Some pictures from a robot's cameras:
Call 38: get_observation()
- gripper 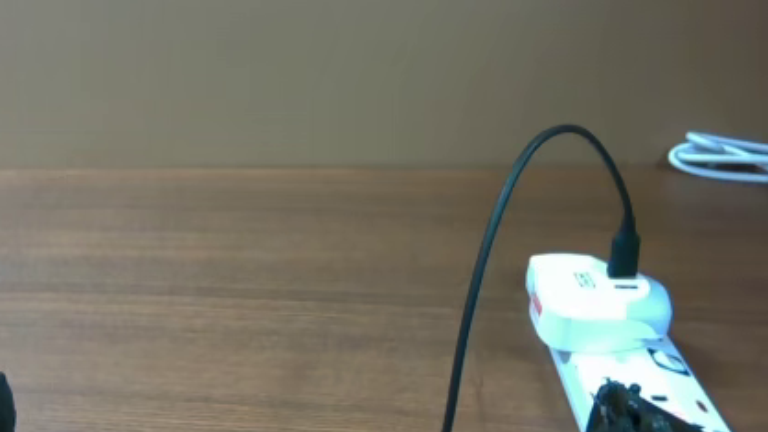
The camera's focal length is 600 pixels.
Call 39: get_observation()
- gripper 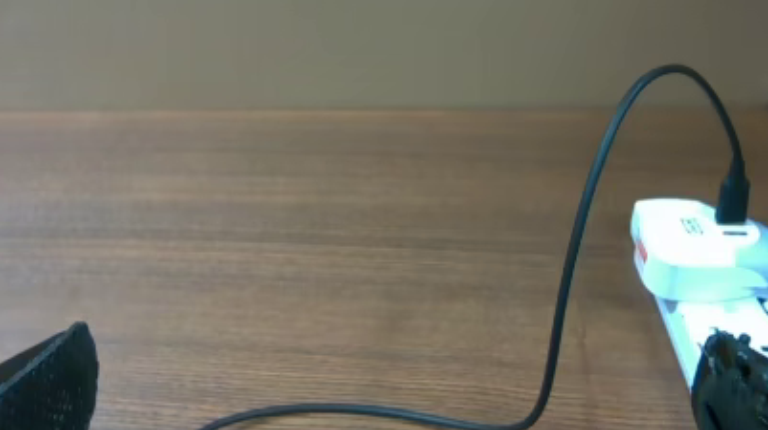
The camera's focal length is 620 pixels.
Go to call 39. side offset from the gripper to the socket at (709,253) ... right 160 millimeters
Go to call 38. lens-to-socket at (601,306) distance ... 318 millimeters
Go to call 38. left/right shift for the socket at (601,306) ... right 160 millimeters
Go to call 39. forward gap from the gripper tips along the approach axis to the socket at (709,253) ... 193 millimeters
